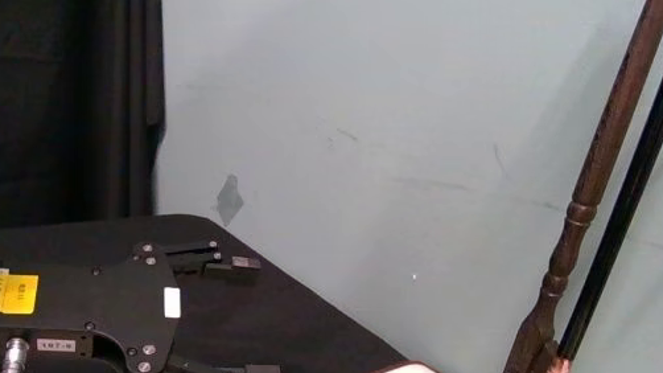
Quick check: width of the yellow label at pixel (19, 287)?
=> 1.5 cm.
